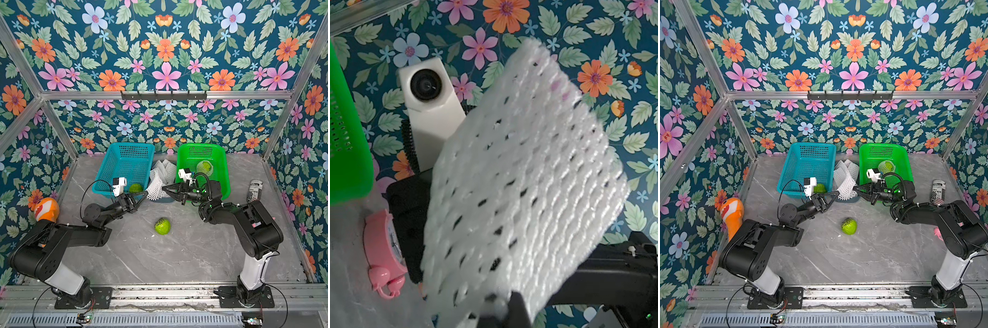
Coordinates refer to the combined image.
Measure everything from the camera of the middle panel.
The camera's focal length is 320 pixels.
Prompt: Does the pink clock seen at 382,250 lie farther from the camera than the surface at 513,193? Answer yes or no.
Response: Yes.

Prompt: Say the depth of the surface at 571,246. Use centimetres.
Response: About 11.5cm.

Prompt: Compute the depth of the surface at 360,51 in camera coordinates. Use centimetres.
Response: About 77.9cm.

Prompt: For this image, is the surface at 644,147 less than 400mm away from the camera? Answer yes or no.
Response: No.

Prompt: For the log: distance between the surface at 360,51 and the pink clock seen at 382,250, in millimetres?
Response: About 465mm.

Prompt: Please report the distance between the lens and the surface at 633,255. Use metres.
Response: About 0.382m.

